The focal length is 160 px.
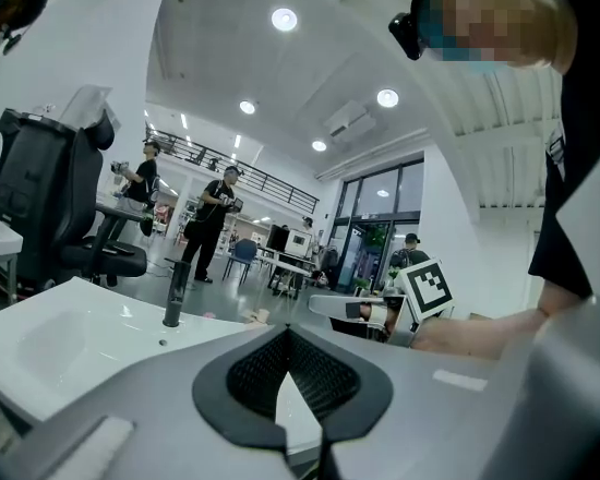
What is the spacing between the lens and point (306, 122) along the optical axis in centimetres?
521.2

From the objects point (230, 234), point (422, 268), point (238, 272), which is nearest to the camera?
point (422, 268)

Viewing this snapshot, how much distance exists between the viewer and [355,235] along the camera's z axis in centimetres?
573.6

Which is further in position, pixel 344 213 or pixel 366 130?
pixel 344 213

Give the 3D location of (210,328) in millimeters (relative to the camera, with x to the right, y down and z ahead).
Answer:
(-257, 258, 397)

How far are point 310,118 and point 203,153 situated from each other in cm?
403.8

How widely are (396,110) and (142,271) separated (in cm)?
595.4

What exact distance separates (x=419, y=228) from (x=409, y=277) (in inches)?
160.78

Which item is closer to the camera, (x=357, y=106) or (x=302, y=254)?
(x=302, y=254)

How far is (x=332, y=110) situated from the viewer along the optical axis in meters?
4.565

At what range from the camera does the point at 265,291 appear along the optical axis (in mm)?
2742

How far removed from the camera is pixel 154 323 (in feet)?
0.984

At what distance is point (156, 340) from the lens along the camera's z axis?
0.256 meters

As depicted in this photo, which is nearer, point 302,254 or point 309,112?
point 302,254

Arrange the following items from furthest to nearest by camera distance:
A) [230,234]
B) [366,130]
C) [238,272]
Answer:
[230,234] → [366,130] → [238,272]

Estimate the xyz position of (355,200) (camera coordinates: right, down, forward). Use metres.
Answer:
(2.012, -1.453, 5.854)

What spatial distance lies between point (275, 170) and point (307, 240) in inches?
190.46

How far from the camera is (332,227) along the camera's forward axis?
20.971 feet

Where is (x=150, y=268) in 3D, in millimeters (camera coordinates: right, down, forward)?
(-1965, 369, 1653)

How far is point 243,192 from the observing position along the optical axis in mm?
5867

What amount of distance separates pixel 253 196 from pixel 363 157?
4.179 m

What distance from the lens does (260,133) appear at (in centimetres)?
586.5

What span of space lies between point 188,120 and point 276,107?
3730mm
